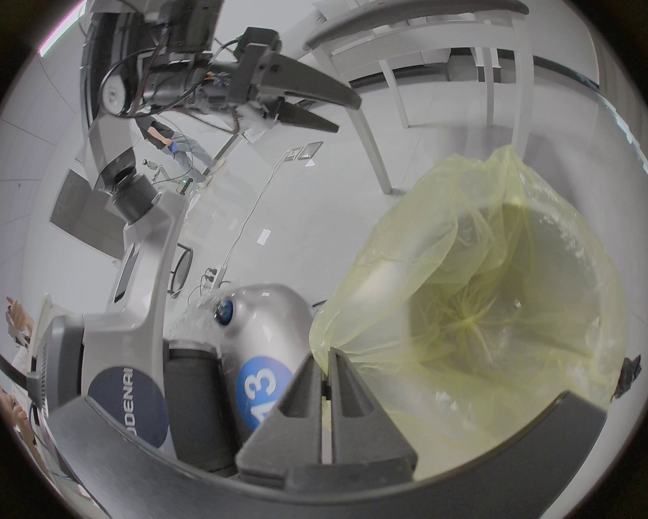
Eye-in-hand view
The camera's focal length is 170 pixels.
How far away from the viewer does point x=309, y=133 sit in cm? Digits only.

100

Point x=275, y=315 is how far from point x=296, y=349 in cm? Digits only.

6

Check whether the distance from the camera to point x=377, y=164 exceeds 20 cm.

Yep

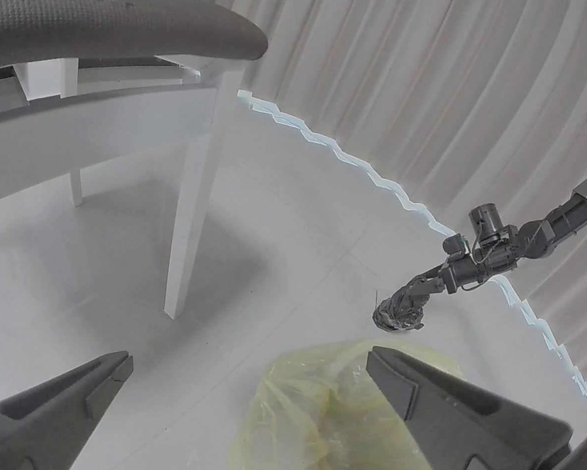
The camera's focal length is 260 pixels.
How far away from the viewer does point x=348, y=131 sit in cm? Digits only.

131

Point x=348, y=131 is how far from point x=226, y=351 in cm? Digits only.

123

Check whether the distance from the camera to point x=35, y=202 exceeds 100 cm.

Nope

